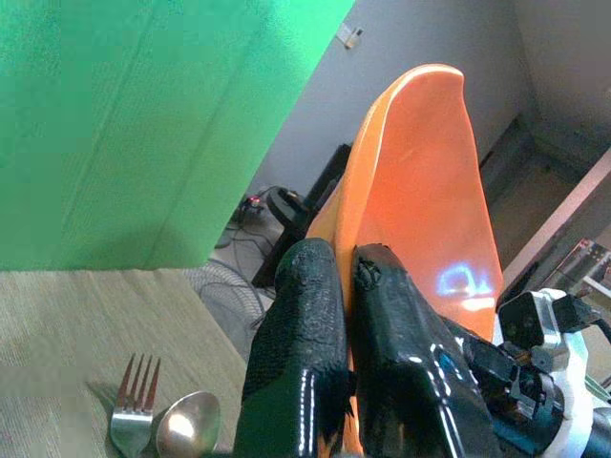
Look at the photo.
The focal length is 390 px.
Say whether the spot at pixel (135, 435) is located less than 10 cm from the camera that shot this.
No.
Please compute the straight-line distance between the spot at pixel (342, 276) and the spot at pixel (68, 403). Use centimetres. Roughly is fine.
26 cm.
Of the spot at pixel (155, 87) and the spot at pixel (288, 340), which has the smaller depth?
The spot at pixel (288, 340).
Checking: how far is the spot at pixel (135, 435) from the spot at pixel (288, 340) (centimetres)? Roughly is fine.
25 cm.
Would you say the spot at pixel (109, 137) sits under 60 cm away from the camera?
Yes.
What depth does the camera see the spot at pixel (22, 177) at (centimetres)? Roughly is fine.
27 cm.
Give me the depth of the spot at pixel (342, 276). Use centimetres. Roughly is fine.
8 cm.
